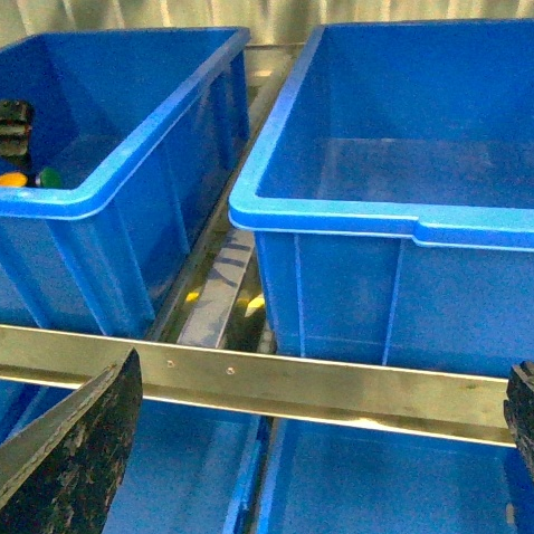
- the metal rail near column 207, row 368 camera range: 375 millimeters
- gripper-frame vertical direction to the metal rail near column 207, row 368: down
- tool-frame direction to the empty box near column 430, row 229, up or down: down
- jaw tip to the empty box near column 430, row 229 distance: 172 millimeters
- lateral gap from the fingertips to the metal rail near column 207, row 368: left: 75 millimeters
